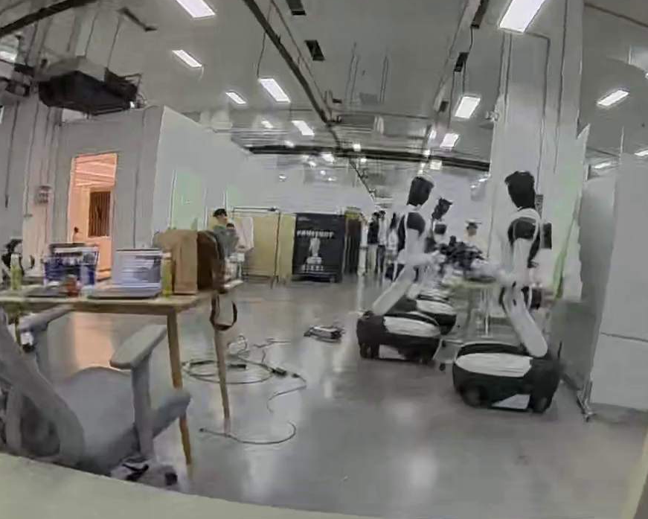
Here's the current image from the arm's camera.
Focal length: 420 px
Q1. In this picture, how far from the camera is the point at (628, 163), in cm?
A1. 220.2 cm

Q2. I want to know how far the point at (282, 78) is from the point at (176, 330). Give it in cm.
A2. 656.2 cm

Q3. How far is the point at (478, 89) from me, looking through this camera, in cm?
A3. 625.4 cm

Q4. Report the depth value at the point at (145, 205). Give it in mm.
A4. 6689 mm

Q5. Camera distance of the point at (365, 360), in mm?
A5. 3383 mm

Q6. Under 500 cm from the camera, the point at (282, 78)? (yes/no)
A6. no

